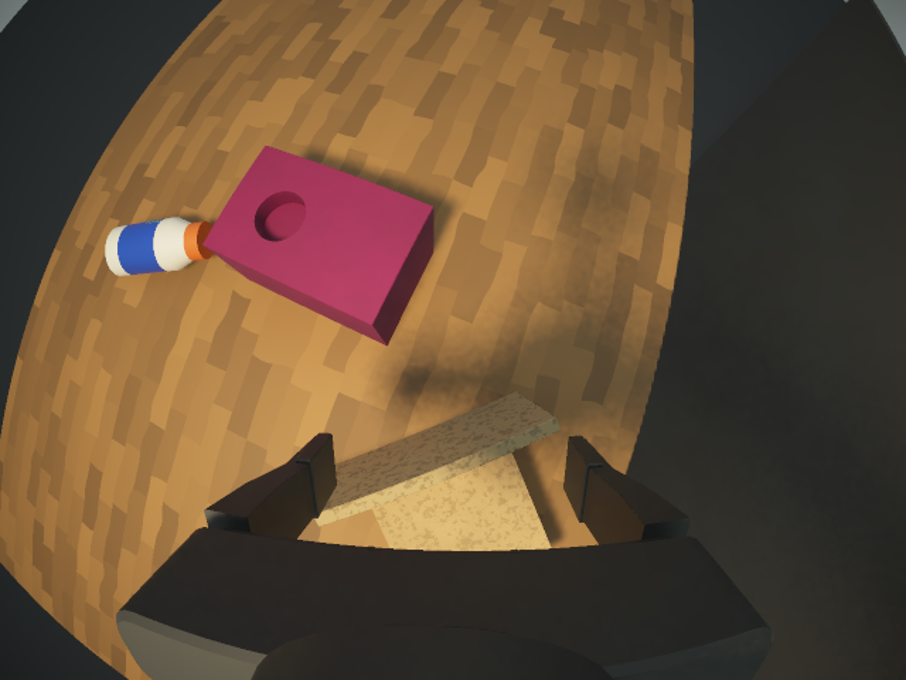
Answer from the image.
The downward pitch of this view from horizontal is 80°.
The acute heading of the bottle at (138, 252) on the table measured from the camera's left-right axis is 1°.
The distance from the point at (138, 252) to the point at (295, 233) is 14.7 centimeters.
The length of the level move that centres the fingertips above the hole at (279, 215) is 16.8 centimeters.
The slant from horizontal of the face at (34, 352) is 0°.
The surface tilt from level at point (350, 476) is 75°.
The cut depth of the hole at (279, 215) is 1.6 centimeters.
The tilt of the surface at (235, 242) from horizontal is 0°.
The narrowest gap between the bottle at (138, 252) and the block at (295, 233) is 3.4 centimeters.
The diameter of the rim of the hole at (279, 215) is 3.4 centimeters.
